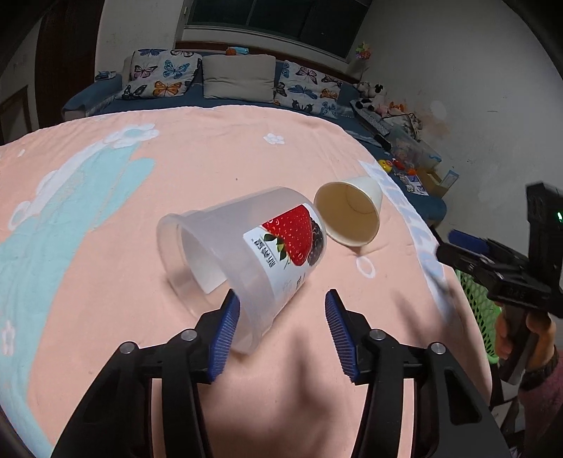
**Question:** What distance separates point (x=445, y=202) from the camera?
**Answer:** Estimated at 52.5 inches.

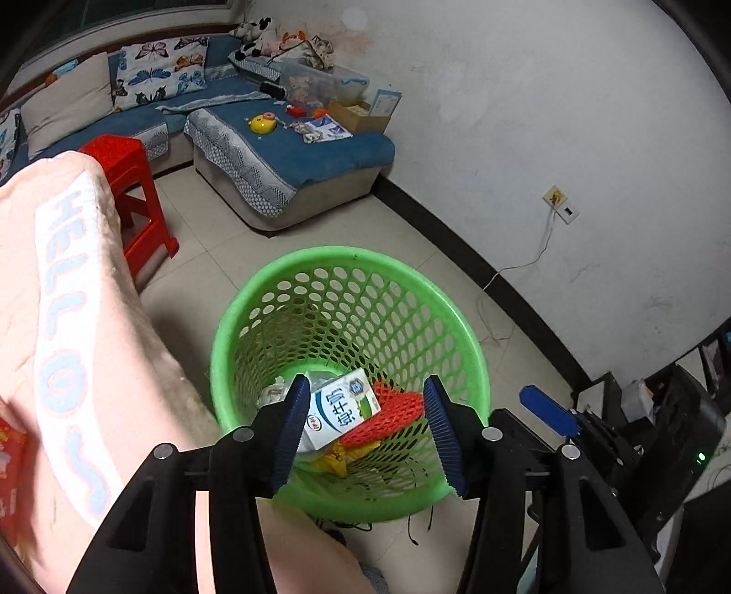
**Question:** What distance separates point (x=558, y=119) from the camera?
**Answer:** Estimated at 29.0 inches.

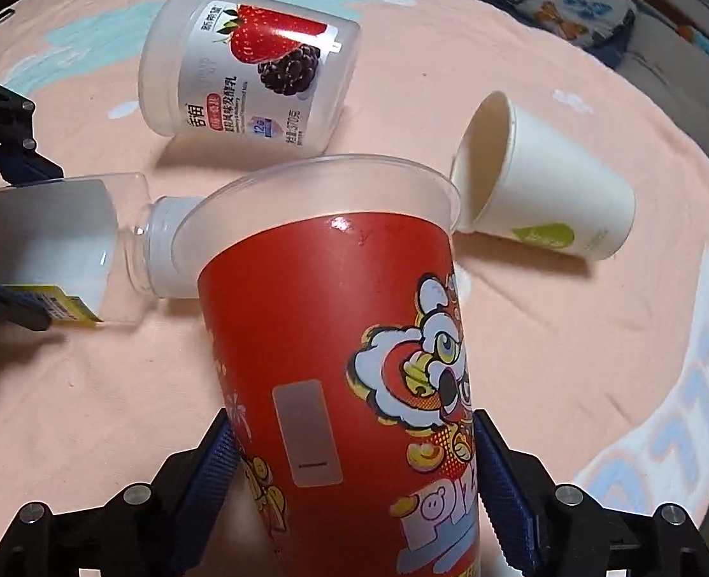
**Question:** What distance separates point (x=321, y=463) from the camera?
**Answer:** Estimated at 2.8 inches.

